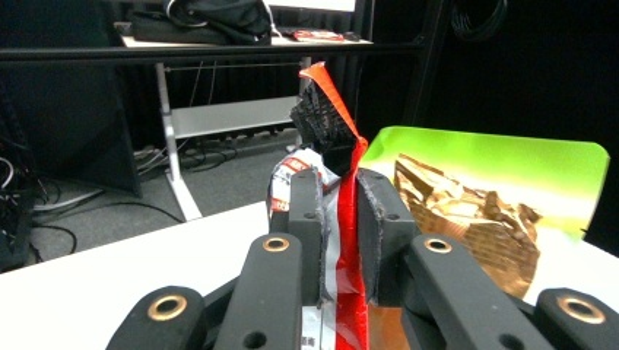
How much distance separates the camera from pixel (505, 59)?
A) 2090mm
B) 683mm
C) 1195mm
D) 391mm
C
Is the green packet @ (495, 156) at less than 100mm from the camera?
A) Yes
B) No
B
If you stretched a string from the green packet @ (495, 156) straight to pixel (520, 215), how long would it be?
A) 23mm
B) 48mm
B
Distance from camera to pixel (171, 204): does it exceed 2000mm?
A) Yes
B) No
B
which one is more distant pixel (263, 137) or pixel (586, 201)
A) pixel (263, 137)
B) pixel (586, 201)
A
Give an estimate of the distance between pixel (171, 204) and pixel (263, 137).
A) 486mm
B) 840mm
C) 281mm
B
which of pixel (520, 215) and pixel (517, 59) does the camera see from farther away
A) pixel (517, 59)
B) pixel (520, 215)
A
